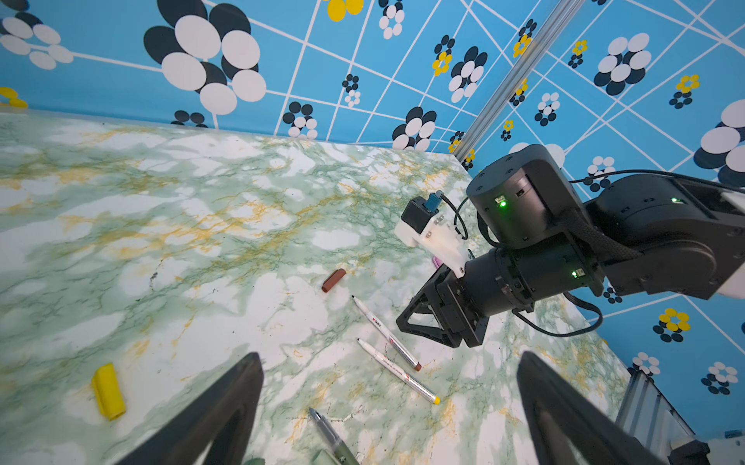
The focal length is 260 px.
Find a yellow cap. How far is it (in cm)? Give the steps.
Position in the image: (108, 390)
Opposite edges: (100, 367), (116, 418)
Span in the image = sqrt((116 - 100)^2 + (418 - 367)^2) = 53 px
Physical span ≈ 4.2 cm
Distance = focal length * physical span / span in the image = 260 * 4.2 / 53 = 20.6 cm
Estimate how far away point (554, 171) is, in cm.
19.6
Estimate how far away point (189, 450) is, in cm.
6.3
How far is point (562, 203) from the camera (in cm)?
20.2
